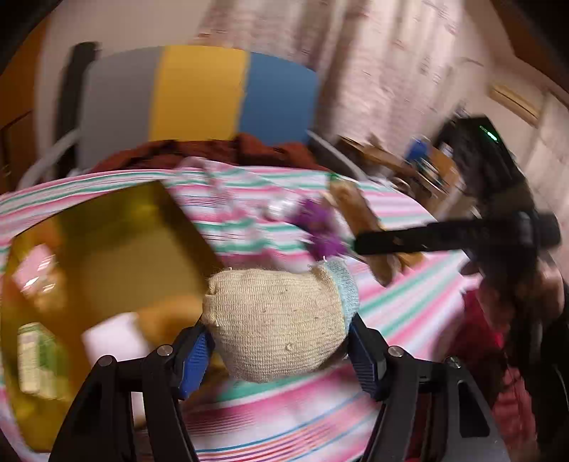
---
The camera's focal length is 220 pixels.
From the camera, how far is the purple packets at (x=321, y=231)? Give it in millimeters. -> 366 millimeters
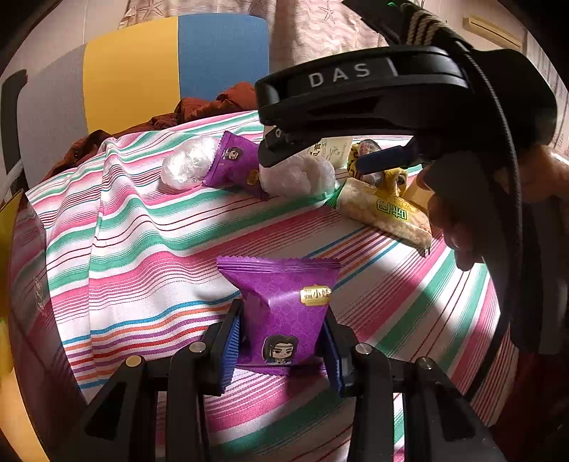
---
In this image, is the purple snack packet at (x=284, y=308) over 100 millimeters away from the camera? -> no
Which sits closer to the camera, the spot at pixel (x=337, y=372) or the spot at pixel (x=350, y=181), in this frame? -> the spot at pixel (x=337, y=372)
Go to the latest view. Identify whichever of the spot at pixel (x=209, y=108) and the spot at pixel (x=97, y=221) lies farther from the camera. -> the spot at pixel (x=209, y=108)
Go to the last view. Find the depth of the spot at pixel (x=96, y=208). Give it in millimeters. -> 156 millimeters
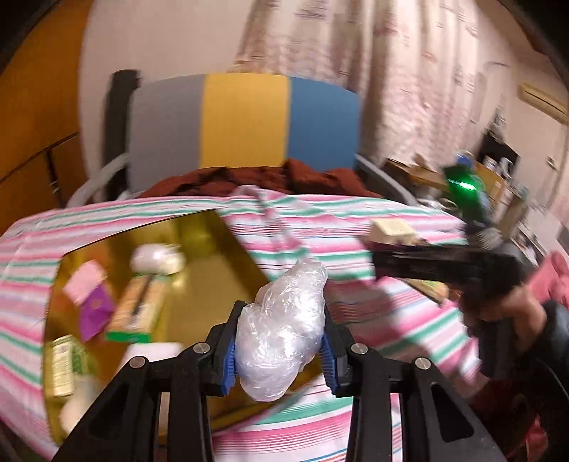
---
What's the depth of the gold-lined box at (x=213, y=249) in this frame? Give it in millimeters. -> 332 millimeters
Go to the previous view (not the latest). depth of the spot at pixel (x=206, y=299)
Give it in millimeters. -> 123 millimeters
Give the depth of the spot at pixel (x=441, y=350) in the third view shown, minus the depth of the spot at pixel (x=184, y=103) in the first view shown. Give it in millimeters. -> -474 millimeters
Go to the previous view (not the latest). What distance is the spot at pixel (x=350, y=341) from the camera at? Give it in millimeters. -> 81 millimeters
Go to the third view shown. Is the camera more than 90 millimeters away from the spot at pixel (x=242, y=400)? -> yes
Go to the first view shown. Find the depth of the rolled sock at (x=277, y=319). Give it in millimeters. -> 79 millimeters
